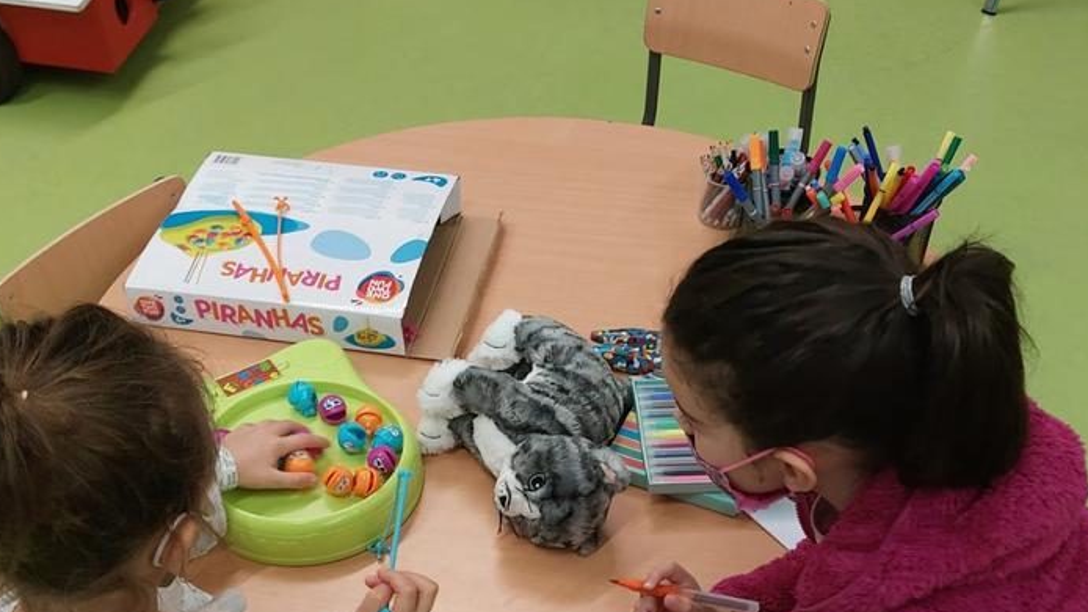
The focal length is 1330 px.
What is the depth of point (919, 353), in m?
0.75
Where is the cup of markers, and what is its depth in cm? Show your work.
Location: (830, 184)
Endpoints: (706, 181), (958, 185)
Span in the image = sqrt((958 - 706)**2 + (185 - 181)**2) = 252 px
True span ~ 22.5 cm
Depth = focal length * true span / span in the image = 1330 * 22.5 / 252 = 118.8 cm
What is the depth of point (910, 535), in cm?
79.8
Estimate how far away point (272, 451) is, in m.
0.99
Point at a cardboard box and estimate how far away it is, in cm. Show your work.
Location: (317, 250)
Endpoints: (137, 261), (456, 242)
Span in the image = sqrt((456 - 137)**2 + (261 - 242)**2) = 320 px
True span ~ 28.3 cm
Depth = focal length * true span / span in the image = 1330 * 28.3 / 320 = 117.6 cm
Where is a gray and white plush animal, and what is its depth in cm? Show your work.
Location: (533, 426)
Endpoints: (485, 333), (599, 545)
Span in the image = sqrt((599 - 485)**2 + (545 - 333)**2) = 241 px
True span ~ 18.3 cm
Depth = focal length * true span / span in the image = 1330 * 18.3 / 241 = 101.0 cm
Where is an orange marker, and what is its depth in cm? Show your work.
Location: (689, 593)
Endpoints: (609, 579), (757, 608)
Span in the image = sqrt((757 - 609)**2 + (608 - 579)**2) = 151 px
True span ~ 10.4 cm
Depth = focal length * true span / span in the image = 1330 * 10.4 / 151 = 91.6 cm
